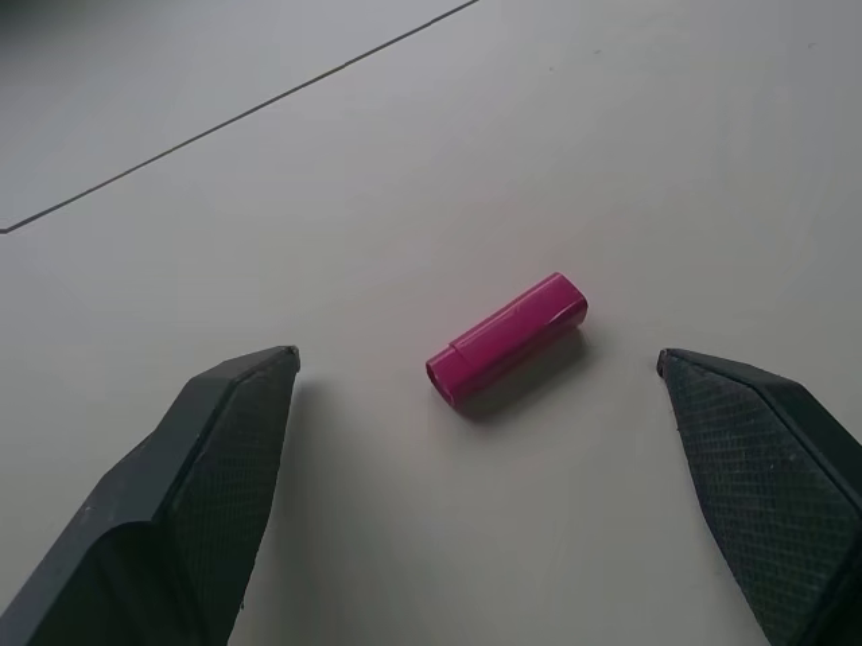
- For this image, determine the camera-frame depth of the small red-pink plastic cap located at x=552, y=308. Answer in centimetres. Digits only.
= 10.0
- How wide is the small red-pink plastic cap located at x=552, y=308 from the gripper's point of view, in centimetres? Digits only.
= 1.0
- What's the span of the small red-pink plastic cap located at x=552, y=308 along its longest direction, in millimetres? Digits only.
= 33
